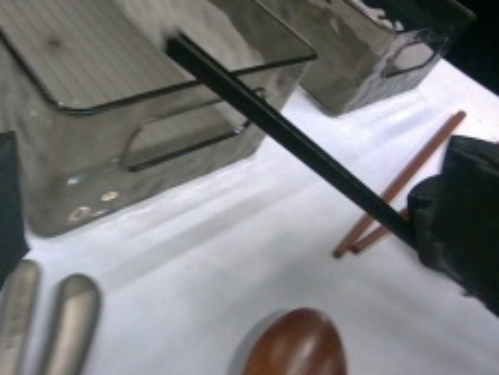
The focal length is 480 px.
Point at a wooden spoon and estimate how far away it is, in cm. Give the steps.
Pixel: (297, 360)
Endpoints: (251, 354), (343, 354)
Size in the image = 343 - 251 = 92 px
True size: about 3.7 cm
Depth = focal length * true size / size in the image = 480 * 3.7 / 92 = 19.3 cm
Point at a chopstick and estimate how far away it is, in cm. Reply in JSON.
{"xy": [358, 227], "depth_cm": 27.8}
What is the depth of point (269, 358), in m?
0.18
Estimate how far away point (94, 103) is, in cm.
27.9
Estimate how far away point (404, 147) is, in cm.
36.1
